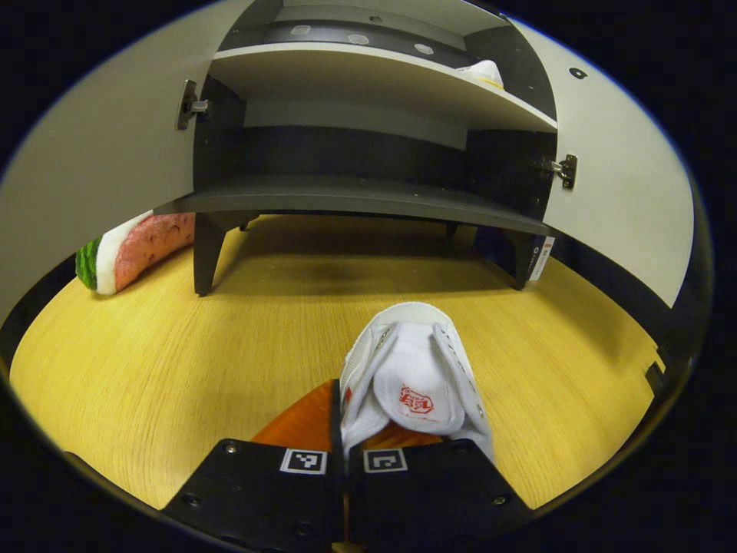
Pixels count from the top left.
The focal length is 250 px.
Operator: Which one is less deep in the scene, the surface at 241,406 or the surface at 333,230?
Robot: The surface at 241,406
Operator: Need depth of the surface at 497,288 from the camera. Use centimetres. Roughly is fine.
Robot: Approx. 36 centimeters
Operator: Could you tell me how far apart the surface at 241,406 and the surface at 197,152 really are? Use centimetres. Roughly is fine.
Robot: Approx. 26 centimeters
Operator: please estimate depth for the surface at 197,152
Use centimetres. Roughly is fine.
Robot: Approx. 17 centimeters
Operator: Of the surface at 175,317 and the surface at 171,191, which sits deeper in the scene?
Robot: The surface at 175,317
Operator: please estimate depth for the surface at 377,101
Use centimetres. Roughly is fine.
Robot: Approx. 34 centimeters
